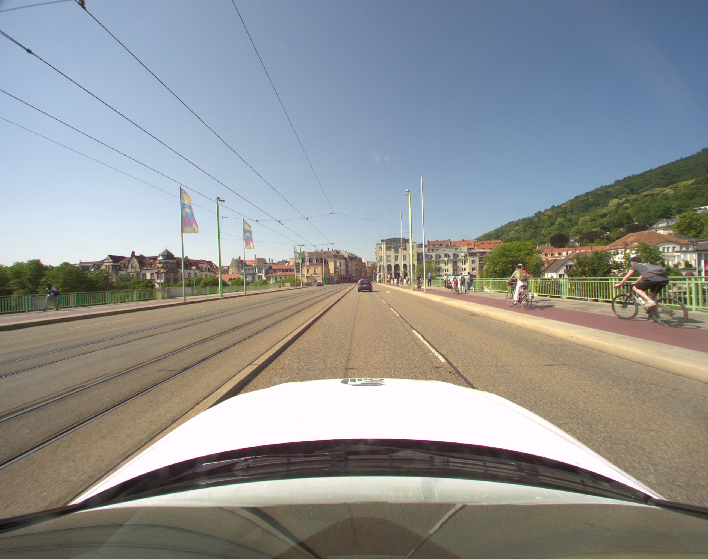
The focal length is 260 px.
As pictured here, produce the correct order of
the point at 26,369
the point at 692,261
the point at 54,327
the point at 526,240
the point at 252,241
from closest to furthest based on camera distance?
1. the point at 26,369
2. the point at 54,327
3. the point at 252,241
4. the point at 526,240
5. the point at 692,261

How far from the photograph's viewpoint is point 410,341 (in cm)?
637

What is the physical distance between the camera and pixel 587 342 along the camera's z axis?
560 centimetres

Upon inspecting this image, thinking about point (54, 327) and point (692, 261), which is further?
point (692, 261)

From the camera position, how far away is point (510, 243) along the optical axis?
63.5 meters

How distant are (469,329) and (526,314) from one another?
2.73m

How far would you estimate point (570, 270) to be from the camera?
251 feet

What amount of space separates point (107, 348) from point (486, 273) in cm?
6679

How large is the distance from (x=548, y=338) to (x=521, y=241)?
66926mm

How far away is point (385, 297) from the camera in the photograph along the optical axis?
22046 mm

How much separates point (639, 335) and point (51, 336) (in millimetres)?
16218

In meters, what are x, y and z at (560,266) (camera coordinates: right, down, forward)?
(59.79, -3.41, 78.79)

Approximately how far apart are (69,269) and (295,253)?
68.9 meters

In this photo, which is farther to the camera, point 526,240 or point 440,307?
point 526,240

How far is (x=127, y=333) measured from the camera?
818cm

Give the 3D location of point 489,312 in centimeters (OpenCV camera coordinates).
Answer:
(494, 129, 1003)

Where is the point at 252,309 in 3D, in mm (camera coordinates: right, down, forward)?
(-5506, 1639, 13696)

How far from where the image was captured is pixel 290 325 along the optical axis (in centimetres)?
841

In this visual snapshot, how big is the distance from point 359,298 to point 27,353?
17.1 meters

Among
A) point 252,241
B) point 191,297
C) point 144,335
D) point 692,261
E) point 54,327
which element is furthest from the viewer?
point 692,261

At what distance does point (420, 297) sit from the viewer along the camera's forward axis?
20.5m

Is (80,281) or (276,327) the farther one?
(80,281)

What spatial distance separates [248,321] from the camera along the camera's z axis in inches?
381
